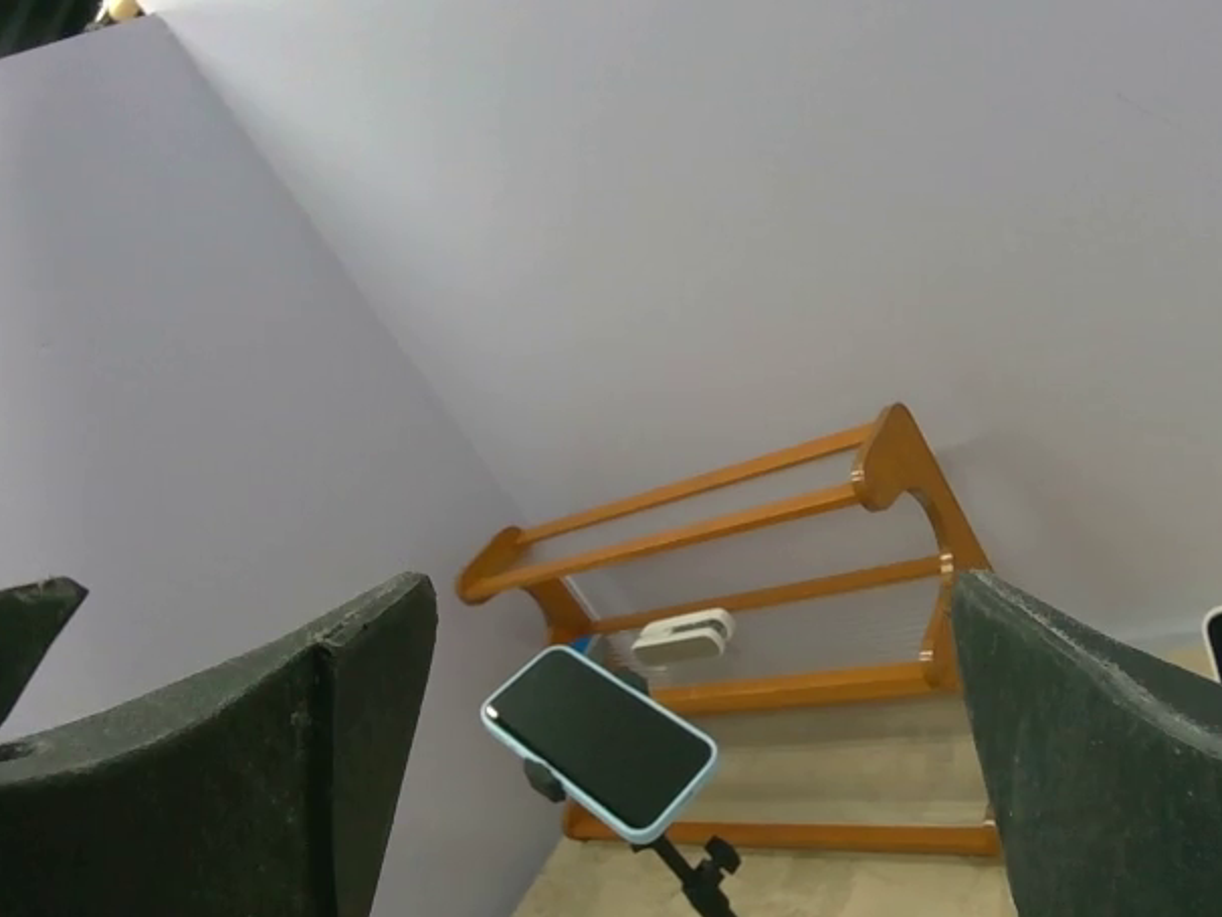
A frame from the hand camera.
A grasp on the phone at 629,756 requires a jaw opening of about 7 cm.
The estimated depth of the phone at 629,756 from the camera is 52 cm.
